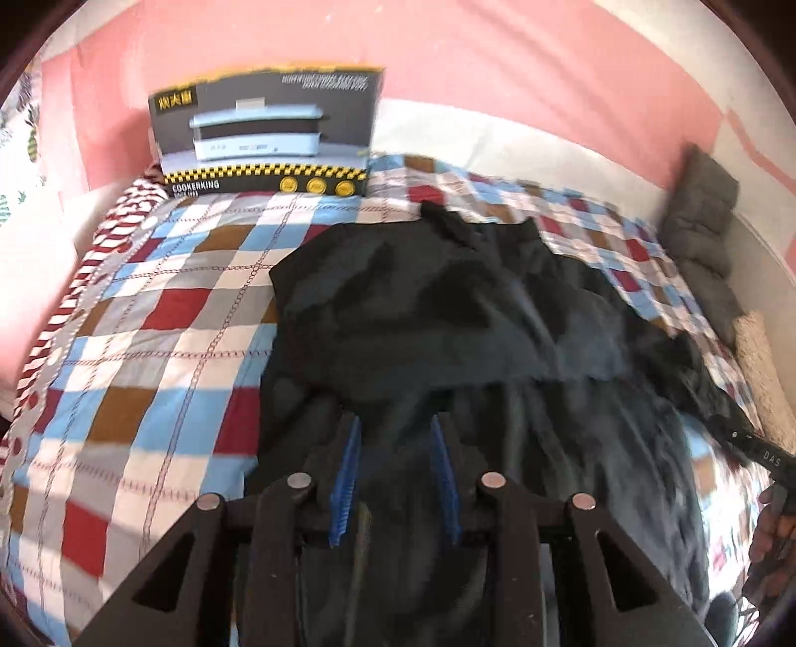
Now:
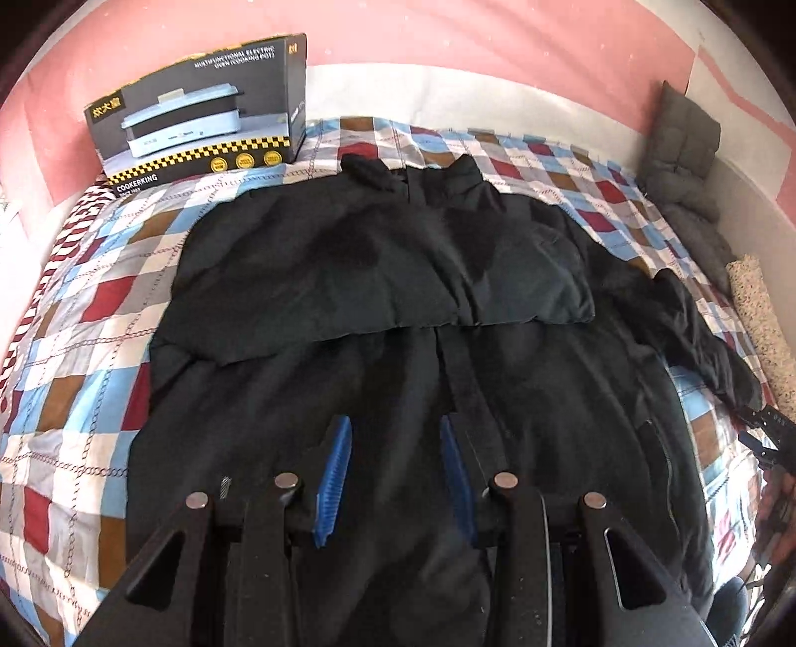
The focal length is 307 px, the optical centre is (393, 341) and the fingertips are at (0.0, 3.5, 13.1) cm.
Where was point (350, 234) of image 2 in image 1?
[451, 290]
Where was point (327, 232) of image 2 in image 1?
[430, 287]
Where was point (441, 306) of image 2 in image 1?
[530, 365]
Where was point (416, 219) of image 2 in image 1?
[502, 282]
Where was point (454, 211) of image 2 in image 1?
[530, 277]
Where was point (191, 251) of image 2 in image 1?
[300, 284]
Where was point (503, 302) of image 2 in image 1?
[572, 365]
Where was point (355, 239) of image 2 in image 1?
[456, 296]
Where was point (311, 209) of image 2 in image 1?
[410, 260]
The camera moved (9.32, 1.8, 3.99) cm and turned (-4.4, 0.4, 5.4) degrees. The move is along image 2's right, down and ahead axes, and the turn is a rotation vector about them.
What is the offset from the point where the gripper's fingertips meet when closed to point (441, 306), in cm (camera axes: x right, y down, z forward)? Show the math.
Same point in image 1: (530, 365)
Lens distortion: too large to triangulate
Depth by eye ≈ 22.5 cm
Right of the camera = (x − centre x) × depth / focal length = (441 − 393) × 22.5 / 307 = 3.5 cm
Down from the camera = (y − centre y) × depth / focal length = (306 − 341) × 22.5 / 307 = -2.6 cm
Offset = (right, down, depth) − fingertips = (3.5, -2.6, 22.5) − (0.0, 3.5, 13.1) = (3.5, -6.1, 9.4) cm
Between the fingers? no
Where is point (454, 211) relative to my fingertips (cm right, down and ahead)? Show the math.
Same point in image 1: (530, 277)
Lens distortion: too large to triangulate
Depth by eye ≈ 29.9 cm
Right of the camera ≈ 6.4 cm
Down from the camera ≈ -13.8 cm
Offset = (right, down, depth) − fingertips = (6.4, -13.8, 29.9) − (0.0, 3.5, 13.1) = (6.4, -17.3, 16.8) cm
Between the fingers? no
